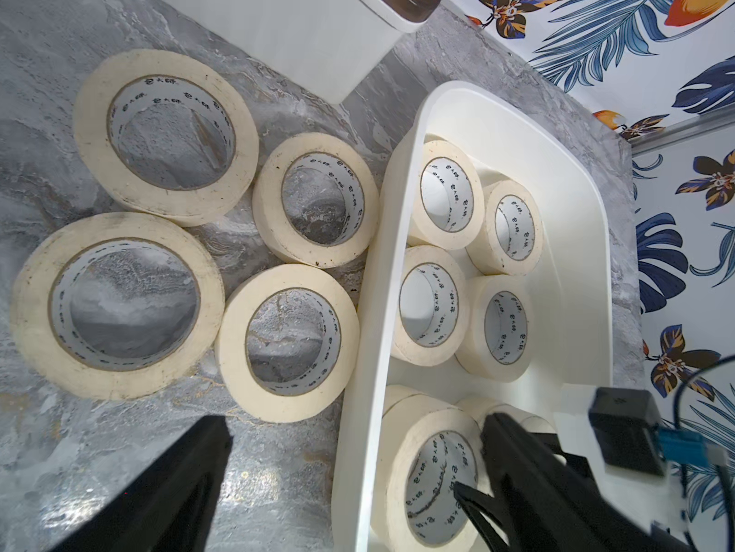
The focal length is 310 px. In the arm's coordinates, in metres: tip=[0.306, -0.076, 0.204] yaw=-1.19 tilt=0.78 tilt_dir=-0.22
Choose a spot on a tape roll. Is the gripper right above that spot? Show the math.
Tape roll: at (137, 79)
Going straight down, the gripper lands at: (253, 361)
Offset right in the image ≈ -0.087 m
Offset up in the image ≈ 0.184 m
Image right, in the arm's axes = (cos(yaw), sin(yaw)) = (cos(-1.19), sin(-1.19)) = (0.372, -0.928)
Image up, in the arm's axes = (-sin(yaw), cos(yaw)) = (0.928, 0.372)
Move = offset right * image right + offset up * image up = -0.087 * (0.372, -0.928) + 0.184 * (0.928, 0.372) = (0.138, 0.149) m
Goal = tip + move = (0.306, -0.076) + (0.138, 0.149) = (0.444, 0.073) m
Distance to move = sqrt(0.138^2 + 0.149^2) = 0.203 m
Lined up (within 0.02 m)? 0.203 >= 0.02, so no
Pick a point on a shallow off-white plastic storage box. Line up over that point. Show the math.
Shallow off-white plastic storage box: at (507, 144)
Going straight down, the gripper lands at: (253, 361)
Offset right in the image ≈ 0.280 m
Offset up in the image ≈ 0.218 m
Image right, in the arm's axes = (cos(yaw), sin(yaw)) = (cos(-1.19), sin(-1.19)) = (0.372, -0.928)
Image up, in the arm's axes = (-sin(yaw), cos(yaw)) = (0.928, 0.372)
Move = offset right * image right + offset up * image up = 0.280 * (0.372, -0.928) + 0.218 * (0.928, 0.372) = (0.306, -0.179) m
Goal = tip + move = (0.306, -0.076) + (0.306, -0.179) = (0.612, -0.255) m
Distance to move = sqrt(0.306^2 + (-0.179)^2) = 0.355 m
Lined up to begin with (within 0.02 m)? 0.355 >= 0.02, so no
